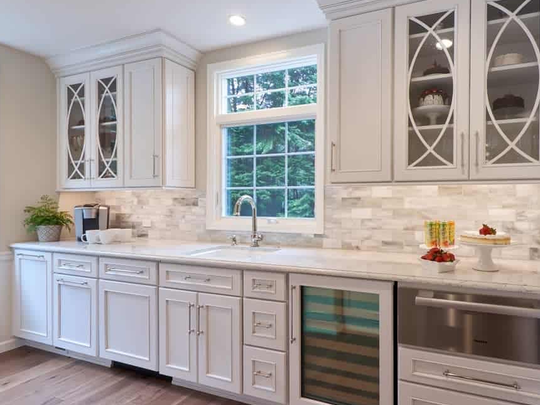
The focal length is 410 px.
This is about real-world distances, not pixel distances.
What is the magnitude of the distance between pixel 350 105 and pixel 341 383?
5.25ft

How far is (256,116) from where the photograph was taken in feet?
10.9

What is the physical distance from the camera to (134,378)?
2.94 metres

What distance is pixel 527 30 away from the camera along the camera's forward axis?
7.16ft

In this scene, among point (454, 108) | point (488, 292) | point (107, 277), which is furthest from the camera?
point (107, 277)

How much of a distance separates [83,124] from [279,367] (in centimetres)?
266

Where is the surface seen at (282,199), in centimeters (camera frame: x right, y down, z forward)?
(10, -3, 332)

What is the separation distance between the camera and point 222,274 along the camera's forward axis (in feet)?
8.39

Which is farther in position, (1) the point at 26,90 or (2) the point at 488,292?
(1) the point at 26,90

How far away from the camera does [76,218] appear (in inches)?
142

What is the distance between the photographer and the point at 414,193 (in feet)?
9.23

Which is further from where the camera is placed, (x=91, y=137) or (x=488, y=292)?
(x=91, y=137)

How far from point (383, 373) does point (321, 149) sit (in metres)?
1.57

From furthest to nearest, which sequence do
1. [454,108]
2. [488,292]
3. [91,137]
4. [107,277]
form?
[91,137], [107,277], [454,108], [488,292]

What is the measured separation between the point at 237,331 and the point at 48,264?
1.76 m

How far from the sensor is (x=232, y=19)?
2881 millimetres

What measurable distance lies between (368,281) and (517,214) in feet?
3.51

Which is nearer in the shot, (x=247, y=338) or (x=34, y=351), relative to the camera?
(x=247, y=338)

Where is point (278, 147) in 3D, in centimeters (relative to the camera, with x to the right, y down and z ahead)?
(7, -44, 334)

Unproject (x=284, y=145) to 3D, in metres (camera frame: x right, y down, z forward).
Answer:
(0.11, -0.45, 3.32)

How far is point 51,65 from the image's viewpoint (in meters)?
3.66

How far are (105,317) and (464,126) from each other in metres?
2.65

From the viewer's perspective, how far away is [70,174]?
146 inches
